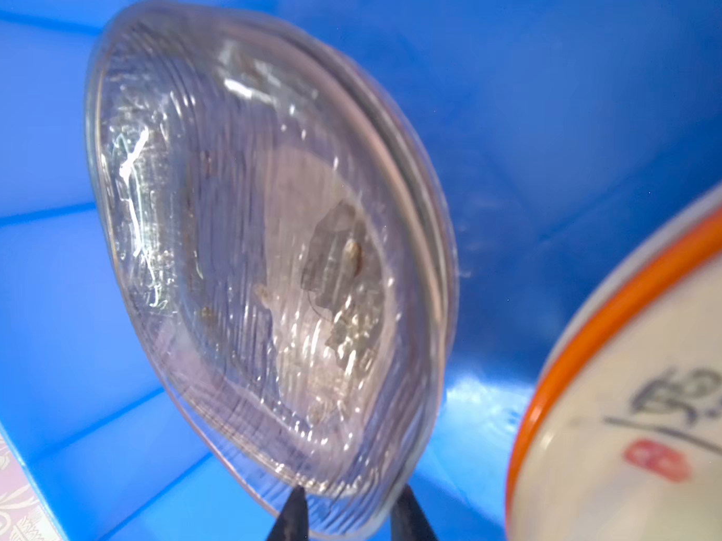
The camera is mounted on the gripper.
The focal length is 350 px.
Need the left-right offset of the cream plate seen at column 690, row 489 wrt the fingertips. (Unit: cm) 5.5 centimetres right
